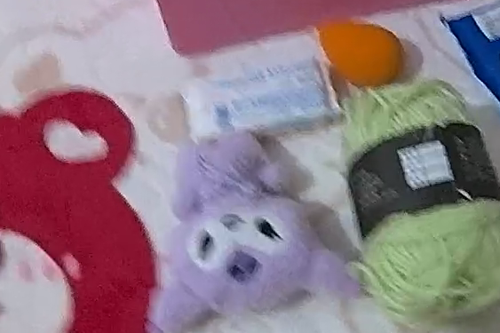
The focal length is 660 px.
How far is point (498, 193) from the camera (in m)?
0.309
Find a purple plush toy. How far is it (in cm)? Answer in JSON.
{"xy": [243, 236], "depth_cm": 32.5}
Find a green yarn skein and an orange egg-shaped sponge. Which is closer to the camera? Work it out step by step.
Green yarn skein: at (432, 218), depth: about 29.1 cm
Orange egg-shaped sponge: at (363, 50), depth: about 37.8 cm
Depths: 29.1 < 37.8
Closer to the camera: green yarn skein
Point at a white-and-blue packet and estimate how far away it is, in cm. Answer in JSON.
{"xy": [261, 99], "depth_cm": 38.0}
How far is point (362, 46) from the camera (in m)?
0.378
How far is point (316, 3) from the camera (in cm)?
39.8
